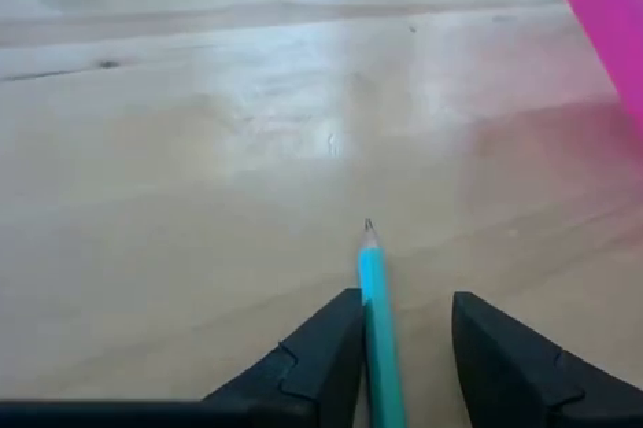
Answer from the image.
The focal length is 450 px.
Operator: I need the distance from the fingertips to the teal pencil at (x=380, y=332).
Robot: 2.2 cm.
